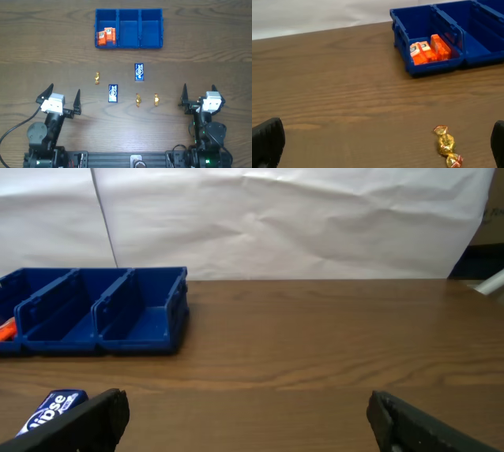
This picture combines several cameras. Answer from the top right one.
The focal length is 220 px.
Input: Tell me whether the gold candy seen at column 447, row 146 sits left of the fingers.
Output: no
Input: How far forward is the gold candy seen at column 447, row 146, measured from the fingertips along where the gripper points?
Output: I'd say 0.117 m.
